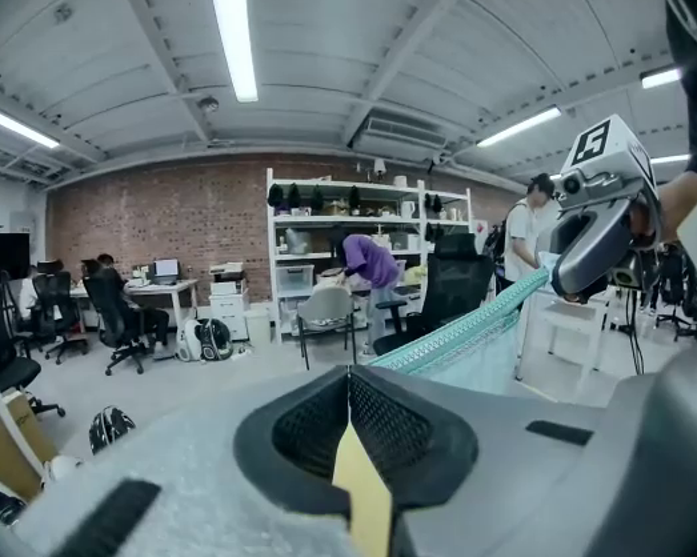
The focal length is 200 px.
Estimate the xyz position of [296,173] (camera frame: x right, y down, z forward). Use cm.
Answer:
(-78.8, -158.0, 276.2)

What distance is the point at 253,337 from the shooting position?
2.22m

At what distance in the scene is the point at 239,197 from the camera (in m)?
2.56

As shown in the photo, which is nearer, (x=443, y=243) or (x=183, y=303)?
(x=443, y=243)

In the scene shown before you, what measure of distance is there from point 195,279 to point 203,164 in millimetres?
1702

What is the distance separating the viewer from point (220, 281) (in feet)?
7.70

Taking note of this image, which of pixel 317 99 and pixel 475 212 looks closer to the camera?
pixel 317 99

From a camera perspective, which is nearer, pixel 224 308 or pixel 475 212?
pixel 224 308

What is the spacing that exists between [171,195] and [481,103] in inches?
177.55

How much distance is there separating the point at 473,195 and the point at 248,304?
186.62 inches

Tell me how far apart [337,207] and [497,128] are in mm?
2730

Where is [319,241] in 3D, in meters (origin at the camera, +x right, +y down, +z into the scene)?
(-0.413, -0.516, 2.777)

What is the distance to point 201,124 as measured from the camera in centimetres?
185.6

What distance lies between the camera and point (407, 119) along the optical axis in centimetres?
229.1

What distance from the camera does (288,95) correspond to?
1.80m

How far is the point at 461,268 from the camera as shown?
1.24 m

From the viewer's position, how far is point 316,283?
2737 mm
